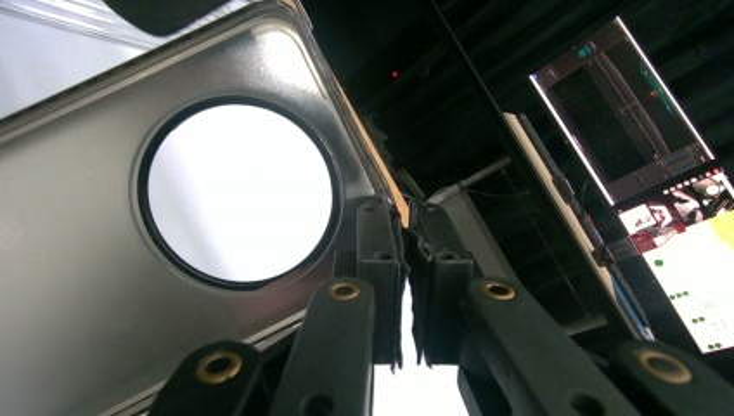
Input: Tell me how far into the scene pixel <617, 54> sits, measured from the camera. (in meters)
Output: About 1.345 m.
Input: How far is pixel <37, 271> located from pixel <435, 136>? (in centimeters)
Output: About 210.4 cm.
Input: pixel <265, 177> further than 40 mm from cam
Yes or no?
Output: Yes.
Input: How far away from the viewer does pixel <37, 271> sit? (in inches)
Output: About 3.4 in.
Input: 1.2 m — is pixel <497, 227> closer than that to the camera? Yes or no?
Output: No.
